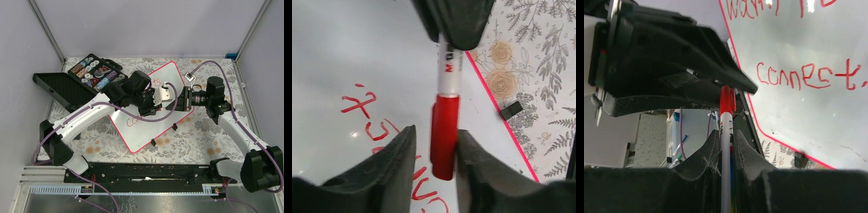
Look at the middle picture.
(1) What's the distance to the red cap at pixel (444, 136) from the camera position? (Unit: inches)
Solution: Around 4.7 in.
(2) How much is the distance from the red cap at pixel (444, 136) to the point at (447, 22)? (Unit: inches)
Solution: Around 2.0 in.
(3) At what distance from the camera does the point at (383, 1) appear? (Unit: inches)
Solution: Around 10.8 in.
